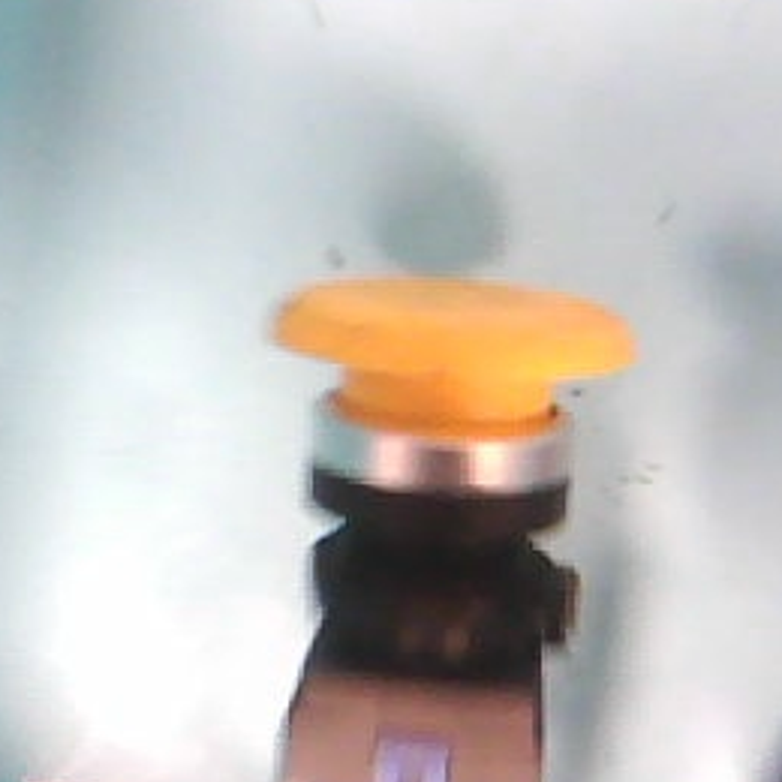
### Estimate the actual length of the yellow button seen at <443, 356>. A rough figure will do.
About 3 cm.

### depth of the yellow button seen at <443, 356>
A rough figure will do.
About 15 cm.

